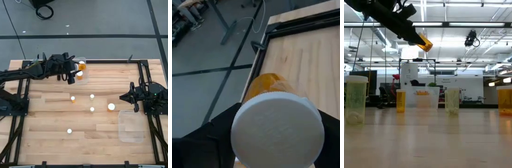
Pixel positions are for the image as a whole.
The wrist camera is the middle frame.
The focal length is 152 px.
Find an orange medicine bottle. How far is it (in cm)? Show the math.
Pixel: (274, 116)
Edge pixels: (233, 120), (321, 120)
Size in pixels = 321 − 233 = 88 px
Real size ≈ 4.0 cm
Distance = focal length × real size / size in pixels = 152 × 4.0 / 88 = 6.9 cm
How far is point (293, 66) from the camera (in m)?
0.467
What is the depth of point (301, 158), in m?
0.072
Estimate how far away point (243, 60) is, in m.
2.128
